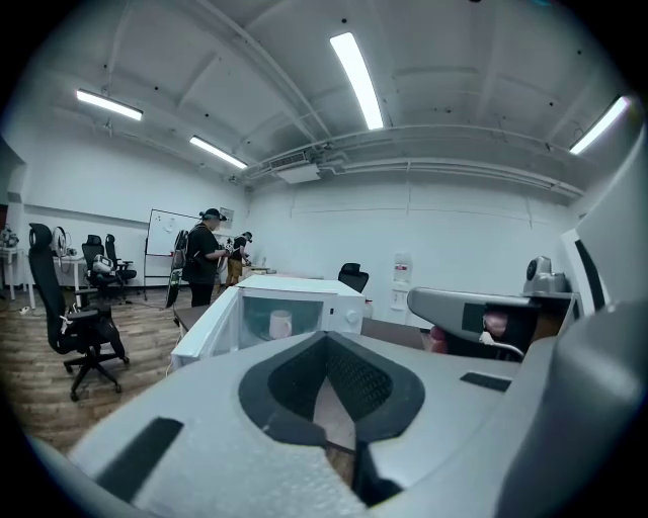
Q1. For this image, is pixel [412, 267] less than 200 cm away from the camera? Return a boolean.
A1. False

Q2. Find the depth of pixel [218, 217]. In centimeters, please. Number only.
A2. 157.3

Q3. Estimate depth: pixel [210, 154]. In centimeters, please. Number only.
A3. 259.6

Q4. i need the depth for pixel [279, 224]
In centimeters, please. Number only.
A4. 370.3

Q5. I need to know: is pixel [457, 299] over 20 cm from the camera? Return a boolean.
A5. False

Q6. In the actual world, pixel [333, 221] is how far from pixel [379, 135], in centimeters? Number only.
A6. 183.2

